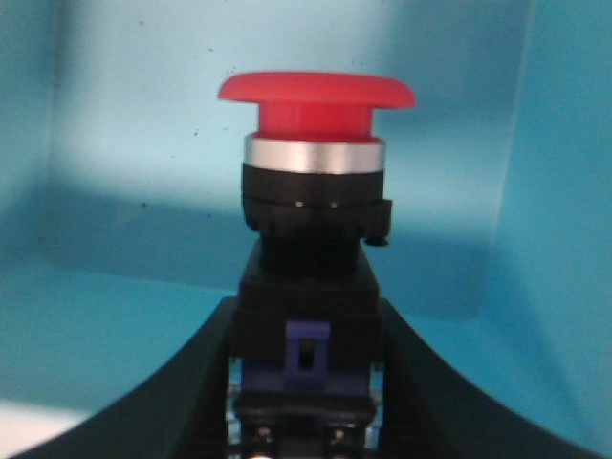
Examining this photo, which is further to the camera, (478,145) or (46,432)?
(478,145)

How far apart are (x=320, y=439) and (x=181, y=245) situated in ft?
0.526

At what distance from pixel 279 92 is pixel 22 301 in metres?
0.166

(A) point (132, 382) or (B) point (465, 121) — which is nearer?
(A) point (132, 382)

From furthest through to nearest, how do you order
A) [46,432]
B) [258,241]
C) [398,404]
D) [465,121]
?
[465,121] > [46,432] > [258,241] > [398,404]

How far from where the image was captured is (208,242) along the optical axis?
0.780 feet

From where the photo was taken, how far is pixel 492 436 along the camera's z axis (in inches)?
2.44

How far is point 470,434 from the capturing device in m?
0.062

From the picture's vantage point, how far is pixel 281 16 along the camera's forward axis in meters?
0.221

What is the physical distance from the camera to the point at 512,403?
166 mm

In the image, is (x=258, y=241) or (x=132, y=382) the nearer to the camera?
(x=258, y=241)

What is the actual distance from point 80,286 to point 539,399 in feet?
0.639

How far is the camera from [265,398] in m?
0.094

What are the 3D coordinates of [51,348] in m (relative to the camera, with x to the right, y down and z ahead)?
(-0.089, 0.046, 0.168)

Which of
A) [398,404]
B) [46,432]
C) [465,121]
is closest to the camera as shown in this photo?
[398,404]

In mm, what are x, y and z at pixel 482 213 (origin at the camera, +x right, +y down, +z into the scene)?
(89, -2, 236)

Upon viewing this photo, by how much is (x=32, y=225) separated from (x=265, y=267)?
6.76 inches

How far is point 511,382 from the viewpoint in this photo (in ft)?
0.592

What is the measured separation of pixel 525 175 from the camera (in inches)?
8.26

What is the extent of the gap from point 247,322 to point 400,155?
158mm

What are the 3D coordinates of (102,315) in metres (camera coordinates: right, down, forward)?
(-0.083, 0.040, 0.196)

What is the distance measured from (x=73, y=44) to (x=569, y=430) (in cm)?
25.5

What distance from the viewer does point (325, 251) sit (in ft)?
0.320
